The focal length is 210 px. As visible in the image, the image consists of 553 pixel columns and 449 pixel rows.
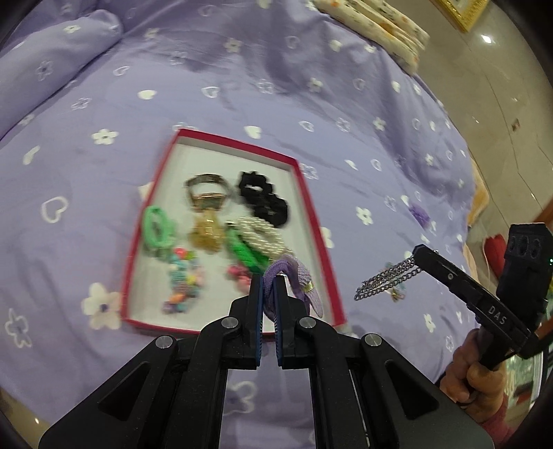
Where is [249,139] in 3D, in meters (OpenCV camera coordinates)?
(-0.034, -0.175, 0.397)

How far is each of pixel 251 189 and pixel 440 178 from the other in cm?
77.2

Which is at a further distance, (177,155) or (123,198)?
(177,155)

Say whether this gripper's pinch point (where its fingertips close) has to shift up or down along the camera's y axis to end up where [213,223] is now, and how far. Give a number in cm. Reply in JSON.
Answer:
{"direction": "up", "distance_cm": 3.8}

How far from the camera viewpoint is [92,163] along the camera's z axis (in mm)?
211

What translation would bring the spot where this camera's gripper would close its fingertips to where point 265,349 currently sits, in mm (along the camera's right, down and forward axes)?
(0, 75, 39)

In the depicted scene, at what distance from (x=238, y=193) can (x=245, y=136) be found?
0.167 m

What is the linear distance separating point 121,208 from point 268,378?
0.759ft

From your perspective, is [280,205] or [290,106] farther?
[290,106]

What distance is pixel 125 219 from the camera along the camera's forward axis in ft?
0.654

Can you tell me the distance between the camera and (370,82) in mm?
481

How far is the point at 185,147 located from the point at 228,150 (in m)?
0.073

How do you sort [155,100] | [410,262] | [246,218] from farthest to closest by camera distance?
[155,100], [246,218], [410,262]

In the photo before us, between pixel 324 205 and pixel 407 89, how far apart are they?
57.5 centimetres

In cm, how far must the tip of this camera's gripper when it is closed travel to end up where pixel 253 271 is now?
8.5

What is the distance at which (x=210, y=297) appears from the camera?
0.630 ft

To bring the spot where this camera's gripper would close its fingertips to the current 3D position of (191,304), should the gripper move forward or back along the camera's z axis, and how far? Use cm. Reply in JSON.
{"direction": "forward", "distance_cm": 5.0}

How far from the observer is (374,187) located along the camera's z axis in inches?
18.76

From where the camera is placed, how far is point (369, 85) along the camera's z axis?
48.8 centimetres

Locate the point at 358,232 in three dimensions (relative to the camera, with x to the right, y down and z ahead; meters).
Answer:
(0.163, 0.010, 0.357)

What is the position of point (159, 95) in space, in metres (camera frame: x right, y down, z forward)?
(-0.221, -0.271, 0.336)

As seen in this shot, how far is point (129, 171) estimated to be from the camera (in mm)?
235

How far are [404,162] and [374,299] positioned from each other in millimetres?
551

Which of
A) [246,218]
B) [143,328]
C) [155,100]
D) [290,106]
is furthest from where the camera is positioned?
[290,106]

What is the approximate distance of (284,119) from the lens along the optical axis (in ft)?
1.490

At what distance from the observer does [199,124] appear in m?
0.350
